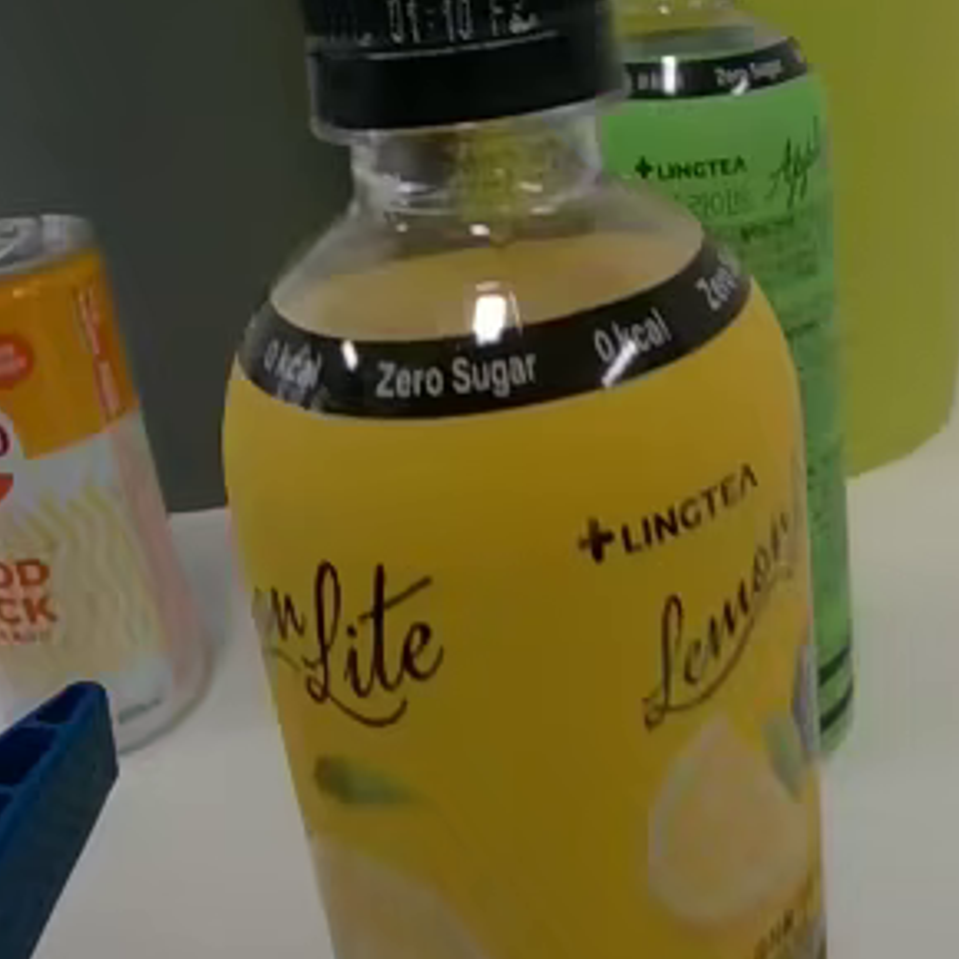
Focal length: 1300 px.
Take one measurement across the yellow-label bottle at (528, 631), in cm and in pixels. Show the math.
Actual size ≈ 5.9 cm
Endpoints: (262, 646), (810, 616)
Size in pixels = √((810 − 262)² + (646 − 616)²) = 549 px
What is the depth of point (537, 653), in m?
0.119
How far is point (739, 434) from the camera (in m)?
0.124
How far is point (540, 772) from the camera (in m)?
0.124
